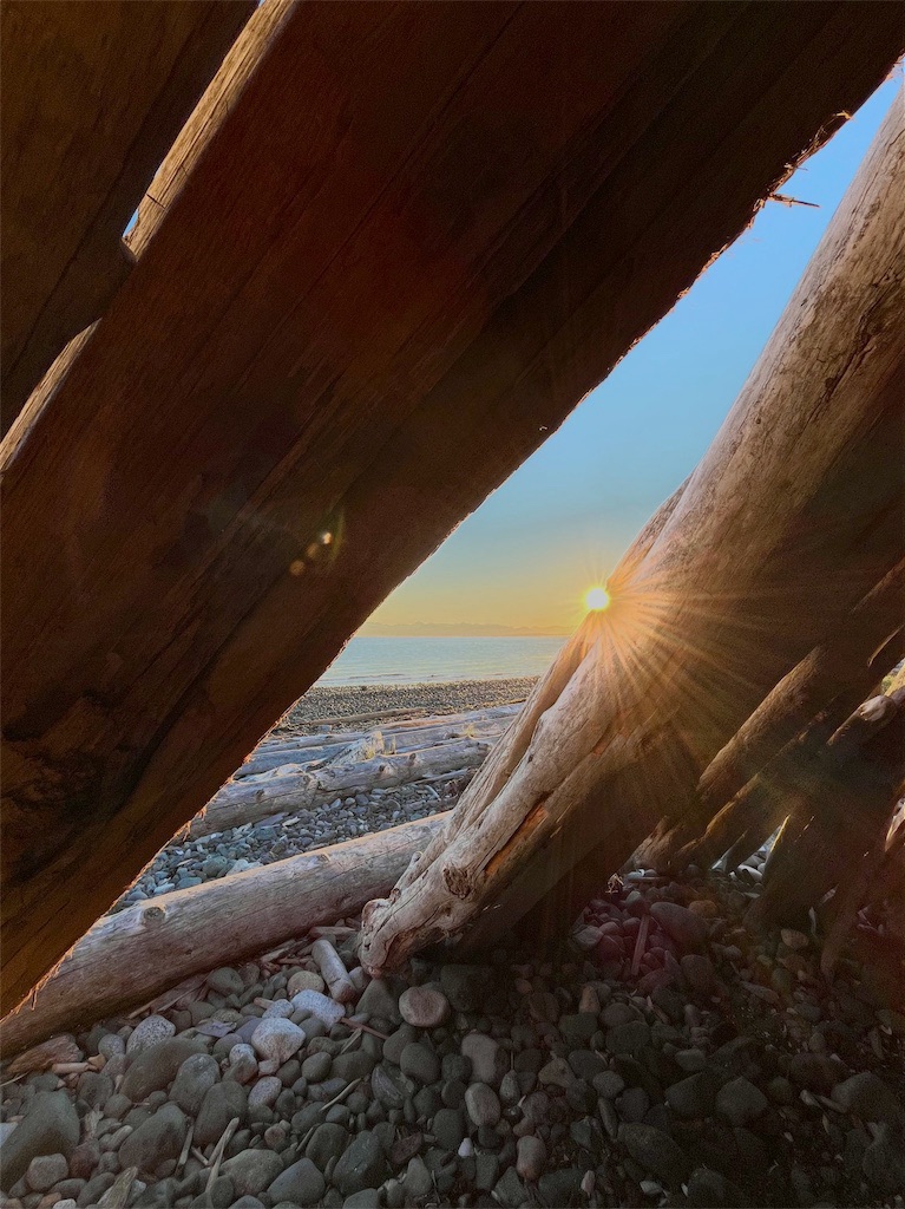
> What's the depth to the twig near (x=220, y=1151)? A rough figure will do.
37 inches.
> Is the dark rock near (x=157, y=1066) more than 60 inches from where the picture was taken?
No.
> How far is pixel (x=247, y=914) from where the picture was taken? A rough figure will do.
49 inches.
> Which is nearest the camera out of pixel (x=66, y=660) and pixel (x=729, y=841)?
Pixel (x=66, y=660).
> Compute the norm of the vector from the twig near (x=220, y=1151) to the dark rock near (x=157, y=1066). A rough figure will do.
7 inches.
